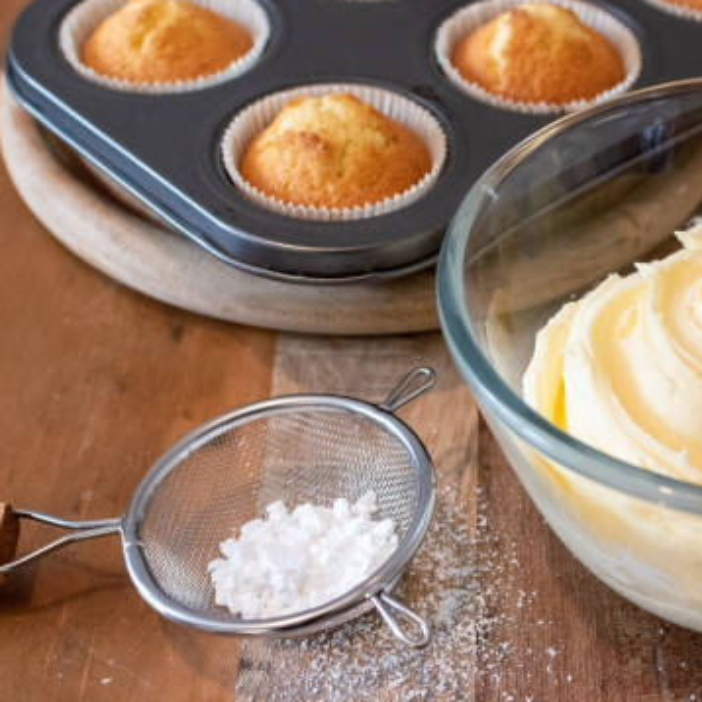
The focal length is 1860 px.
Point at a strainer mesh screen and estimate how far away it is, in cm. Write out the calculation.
Position in the image: (263, 481)
Opposite edges: (142, 540), (395, 436)
Apparent size = √((395 − 142)² + (540 − 436)²) = 274 px
True size ≈ 7.4 cm
Depth = focal length × true size / apparent size = 1860 × 7.4 / 274 = 50.2 cm
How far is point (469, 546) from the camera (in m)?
0.49
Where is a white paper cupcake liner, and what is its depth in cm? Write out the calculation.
Position in the image: (363, 93)
Opposite edges: (222, 150), (446, 144)
Apparent size = √((446 − 222)² + (150 − 144)²) = 224 px
True size ≈ 7.0 cm
Depth = focal length × true size / apparent size = 1860 × 7.0 / 224 = 58.1 cm
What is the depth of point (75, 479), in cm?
51.1
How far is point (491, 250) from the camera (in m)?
0.49
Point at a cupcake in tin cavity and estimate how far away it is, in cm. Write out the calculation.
Position in the image: (334, 151)
Opposite edges: (222, 153), (446, 150)
Apparent size = √((446 − 222)² + (153 − 150)²) = 224 px
True size ≈ 6.8 cm
Depth = focal length × true size / apparent size = 1860 × 6.8 / 224 = 56.5 cm
